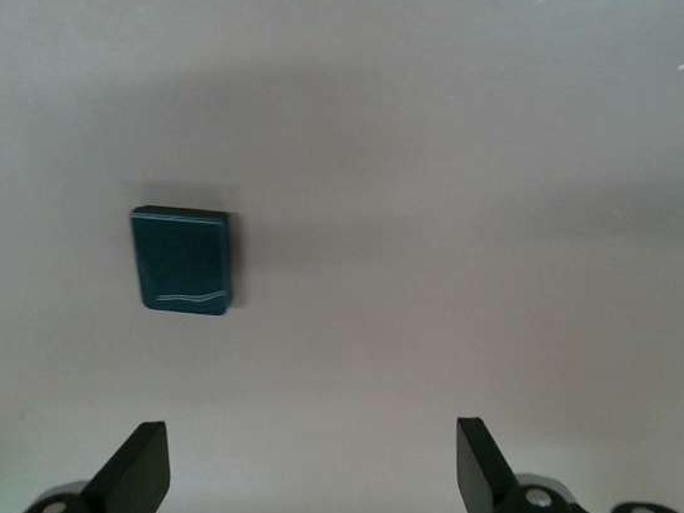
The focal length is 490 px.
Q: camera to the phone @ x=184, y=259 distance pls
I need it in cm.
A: About 36.4cm
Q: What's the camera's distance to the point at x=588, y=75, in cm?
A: About 30.3cm
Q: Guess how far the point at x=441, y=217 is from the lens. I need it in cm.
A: About 35.3cm
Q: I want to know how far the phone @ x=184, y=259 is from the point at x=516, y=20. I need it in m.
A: About 0.275m
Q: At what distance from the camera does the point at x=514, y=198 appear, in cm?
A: About 34.1cm
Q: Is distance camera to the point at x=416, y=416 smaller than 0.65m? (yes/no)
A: Yes
